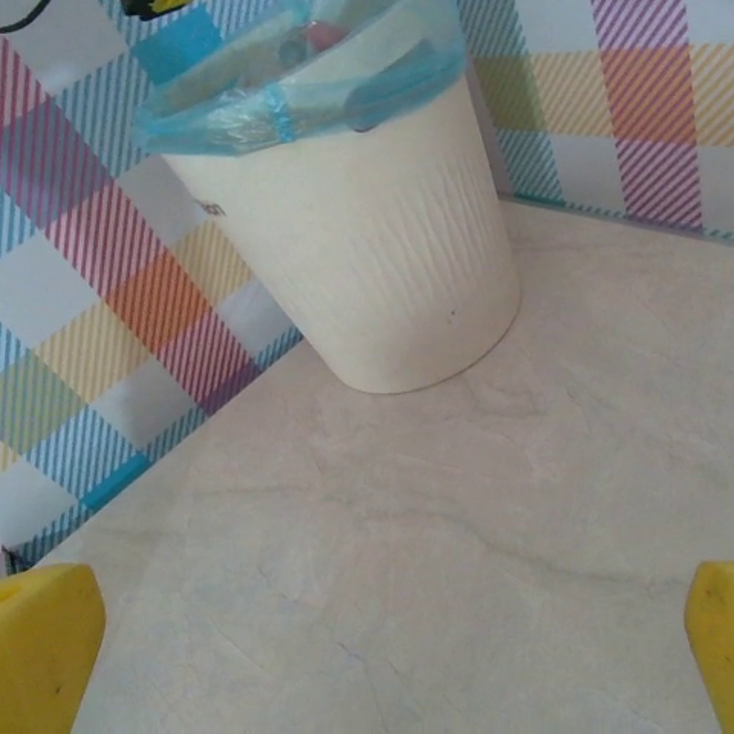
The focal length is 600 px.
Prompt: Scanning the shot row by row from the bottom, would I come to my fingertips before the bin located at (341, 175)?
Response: Yes.

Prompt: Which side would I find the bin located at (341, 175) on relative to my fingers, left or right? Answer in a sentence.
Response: In the photo, the bin located at (341, 175) is found to the left of the gripper.

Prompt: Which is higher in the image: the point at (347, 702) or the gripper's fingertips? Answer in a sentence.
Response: In the image, the gripper's fingertips appear higher than the point at (347, 702).

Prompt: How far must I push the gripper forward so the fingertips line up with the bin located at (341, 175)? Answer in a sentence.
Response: Ignoring sideways offset, the bin located at (341, 175) is ahead of the fingertips along the approach axis by 360 millimeters.

